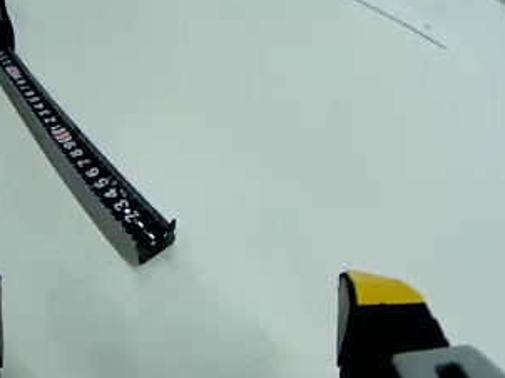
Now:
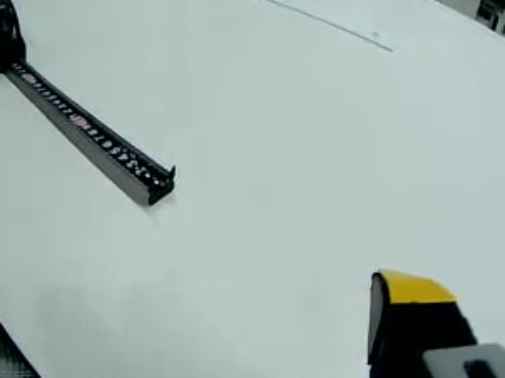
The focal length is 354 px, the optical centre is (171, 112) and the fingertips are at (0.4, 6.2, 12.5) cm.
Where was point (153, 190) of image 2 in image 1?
[146, 247]
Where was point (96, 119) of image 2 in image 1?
[82, 135]
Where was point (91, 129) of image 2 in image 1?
[75, 149]
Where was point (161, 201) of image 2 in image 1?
[154, 259]
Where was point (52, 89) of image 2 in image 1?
[37, 88]
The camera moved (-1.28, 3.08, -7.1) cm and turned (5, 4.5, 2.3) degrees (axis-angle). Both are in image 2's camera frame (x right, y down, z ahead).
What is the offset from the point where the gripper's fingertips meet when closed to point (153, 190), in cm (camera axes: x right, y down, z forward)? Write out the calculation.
Same point in image 1: (146, 247)
Lens distortion: small
With the camera's turn undone = (146, 247) rotated by (-5, -4.5, -2.3) degrees = (123, 287)
Parallax in y = 287 - 190 = 97 px
Pixels from centre = 287 - 112 = 175 px
Depth = (focal length * move down - pixels from centre * move ahead) / parallax = (354 * 3.08 - 175 * (-7.1)) / 97 = (1090.32 - (-1242.5)) / 97 = 2332.82 / 97 = 24.0 cm
Right of the camera = (x - centre x) * depth / focal length = (153 - 171) * 24.0 / 354 = -1.2 cm
Down from the camera = (y - centre y) * depth / focal length = (190 - 112) * 24.0 / 354 = 5.3 cm
Offset = (right, down, depth) - fingertips = (-1.2, 5.3, 24.0) - (0.4, 6.2, 12.5) = (-1.6, -0.9, 11.5) cm
Between the fingers? no
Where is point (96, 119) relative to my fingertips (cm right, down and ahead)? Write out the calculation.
Same point in image 1: (82, 135)
Lens distortion: small
With the camera's turn undone = (82, 135) rotated by (-5, -4.5, -2.3) degrees = (52, 171)
Parallax in y = 171 - 119 = 52 px
Pixels from centre = 171 - 112 = 59 px
Depth = (focal length * move down - pixels from centre * move ahead) / parallax = (354 * 3.08 - 59 * (-7.1)) / 52 = (1090.32 - (-418.9)) / 52 = 1509.22 / 52 = 29.0 cm
Right of the camera ≈ -6.3 cm
Down from the camera ≈ 0.6 cm
Offset = (right, down, depth) - fingertips = (-6.3, 0.6, 29.0) - (0.4, 6.2, 12.5) = (-6.7, -5.6, 16.5) cm
Between the fingers? no
